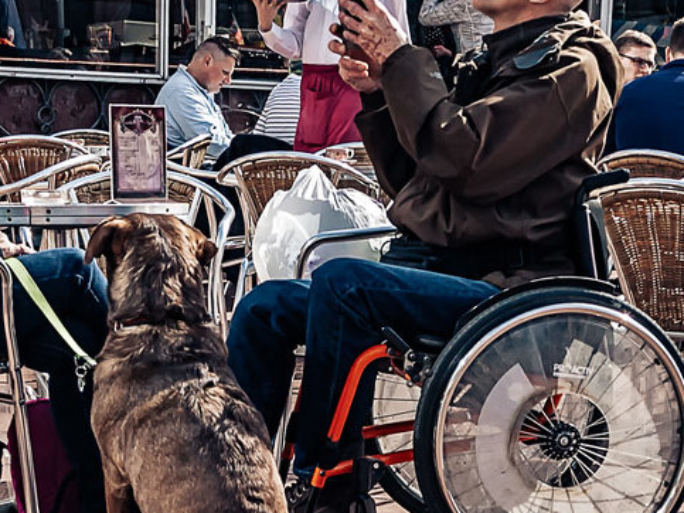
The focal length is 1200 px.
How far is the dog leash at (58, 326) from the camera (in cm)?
333.4
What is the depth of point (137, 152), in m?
3.850
